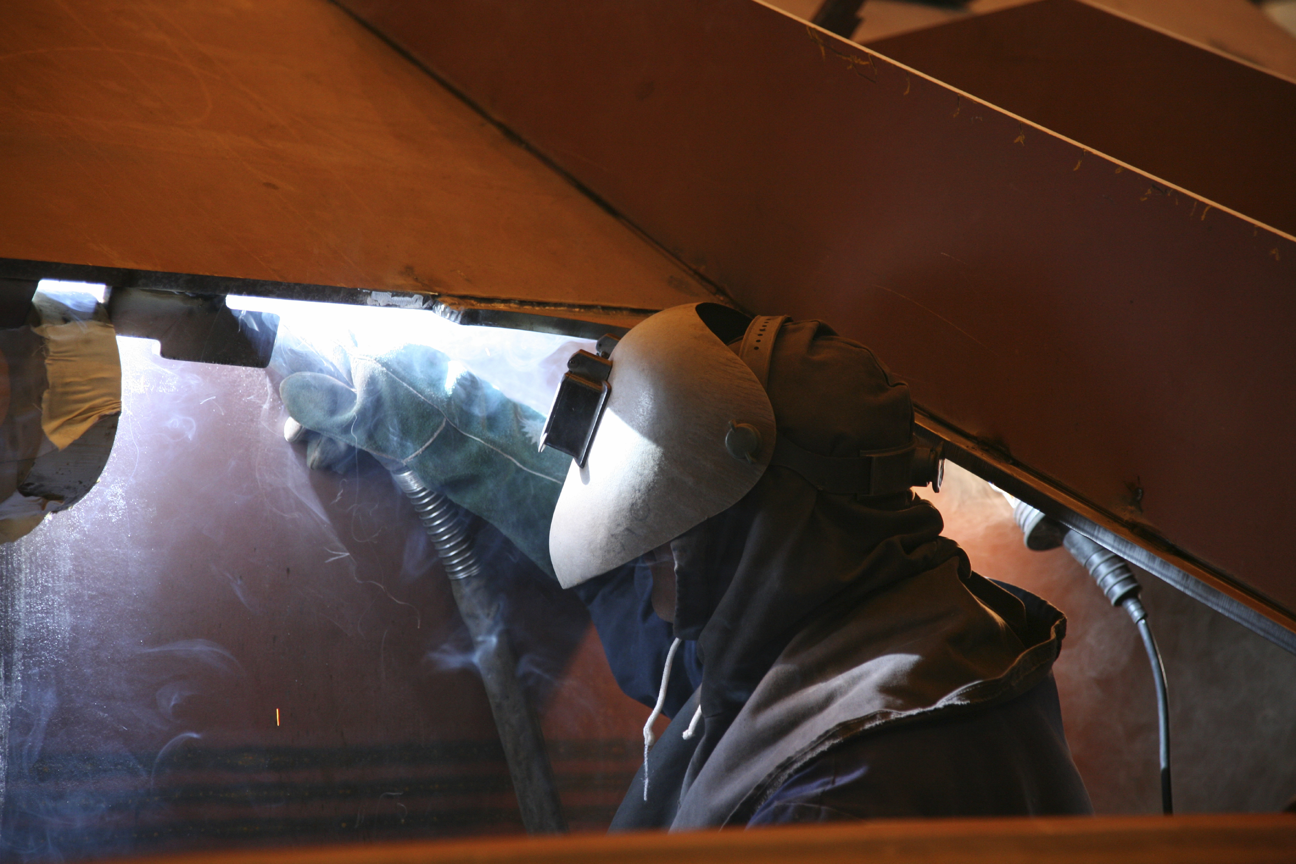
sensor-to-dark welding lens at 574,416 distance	85.2 centimeters
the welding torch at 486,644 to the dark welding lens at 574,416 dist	31.5 centimeters
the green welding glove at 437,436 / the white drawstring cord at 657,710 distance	35.1 centimeters
